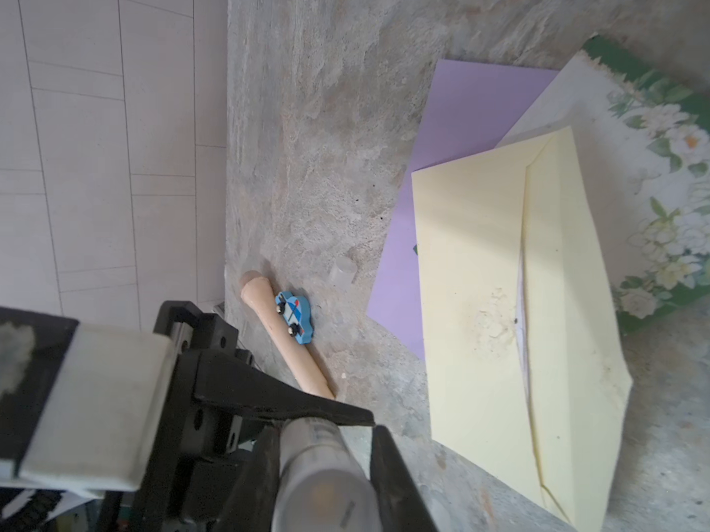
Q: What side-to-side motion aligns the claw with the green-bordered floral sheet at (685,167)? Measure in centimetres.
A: My estimate is 17.0 centimetres to the right.
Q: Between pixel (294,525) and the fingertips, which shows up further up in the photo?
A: In the photo, the fingertips appear further up.
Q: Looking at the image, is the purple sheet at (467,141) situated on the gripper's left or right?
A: Right, I think.
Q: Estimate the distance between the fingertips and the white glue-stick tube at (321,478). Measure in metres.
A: 0.016 metres, roughly.
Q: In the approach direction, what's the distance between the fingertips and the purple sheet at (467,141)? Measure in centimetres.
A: About 18.8 centimetres along the axis.
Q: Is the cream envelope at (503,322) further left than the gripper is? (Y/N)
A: N.
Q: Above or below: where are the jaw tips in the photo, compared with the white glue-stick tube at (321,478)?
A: The jaw tips appear above the white glue-stick tube at (321,478) in the photo.
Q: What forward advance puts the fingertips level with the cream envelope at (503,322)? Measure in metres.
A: Close to 0.121 metres.
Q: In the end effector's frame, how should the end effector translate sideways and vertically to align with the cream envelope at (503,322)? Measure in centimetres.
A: Move 12.8 centimetres to the right and 5.2 centimetres down.
